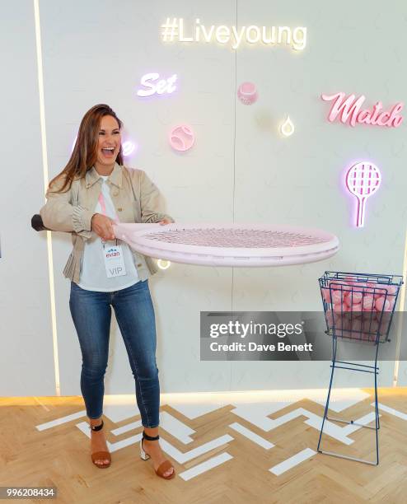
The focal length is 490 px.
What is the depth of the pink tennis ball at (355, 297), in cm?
203.7
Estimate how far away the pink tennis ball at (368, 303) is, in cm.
202.1
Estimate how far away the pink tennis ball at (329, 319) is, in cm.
210.9
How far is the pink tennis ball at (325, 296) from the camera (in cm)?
210.5
